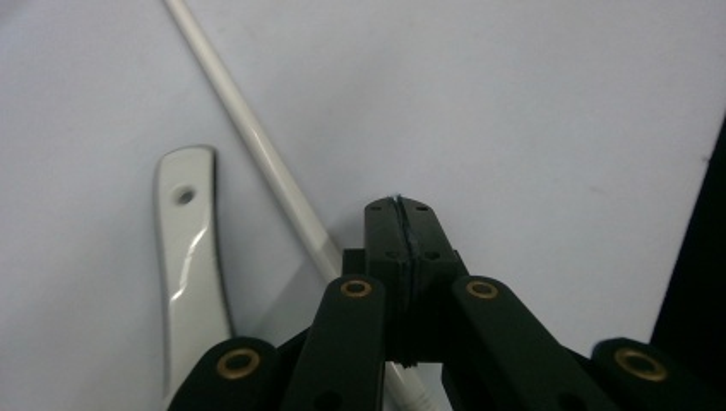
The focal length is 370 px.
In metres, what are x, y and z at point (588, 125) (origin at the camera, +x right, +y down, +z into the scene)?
(0.082, -0.029, 0.135)

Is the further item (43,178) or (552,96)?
(552,96)

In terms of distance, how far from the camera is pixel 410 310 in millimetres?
78

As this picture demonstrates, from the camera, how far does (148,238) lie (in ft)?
0.370

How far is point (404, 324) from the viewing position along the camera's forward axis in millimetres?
78

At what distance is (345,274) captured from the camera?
76 mm

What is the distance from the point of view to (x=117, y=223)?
114mm

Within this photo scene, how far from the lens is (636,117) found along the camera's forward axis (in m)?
0.137

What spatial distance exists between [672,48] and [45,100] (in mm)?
233

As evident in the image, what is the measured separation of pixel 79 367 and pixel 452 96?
143mm

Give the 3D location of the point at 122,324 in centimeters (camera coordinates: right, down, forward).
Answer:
(-6.9, 3.4, 10.6)

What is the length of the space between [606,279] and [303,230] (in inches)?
3.87

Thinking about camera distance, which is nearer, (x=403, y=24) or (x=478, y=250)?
(x=478, y=250)

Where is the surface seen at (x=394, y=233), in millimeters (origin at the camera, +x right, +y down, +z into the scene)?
(7, 6, 85)

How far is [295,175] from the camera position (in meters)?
0.122

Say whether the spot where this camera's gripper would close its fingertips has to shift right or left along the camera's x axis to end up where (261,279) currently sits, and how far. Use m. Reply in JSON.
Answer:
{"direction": "left", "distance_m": 0.040}

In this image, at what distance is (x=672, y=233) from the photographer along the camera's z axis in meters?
0.125

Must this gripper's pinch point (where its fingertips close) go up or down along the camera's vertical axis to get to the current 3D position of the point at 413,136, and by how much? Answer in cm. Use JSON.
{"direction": "up", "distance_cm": 3.2}

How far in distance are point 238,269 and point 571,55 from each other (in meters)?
0.145

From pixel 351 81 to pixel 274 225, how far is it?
0.058 m

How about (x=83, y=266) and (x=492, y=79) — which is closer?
(x=83, y=266)

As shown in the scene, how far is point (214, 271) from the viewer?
0.109 metres

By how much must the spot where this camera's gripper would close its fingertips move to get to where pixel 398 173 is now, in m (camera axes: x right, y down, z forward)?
(0.002, -0.018, 0.011)

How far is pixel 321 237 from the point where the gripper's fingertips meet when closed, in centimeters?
2.3

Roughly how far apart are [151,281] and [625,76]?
183 mm
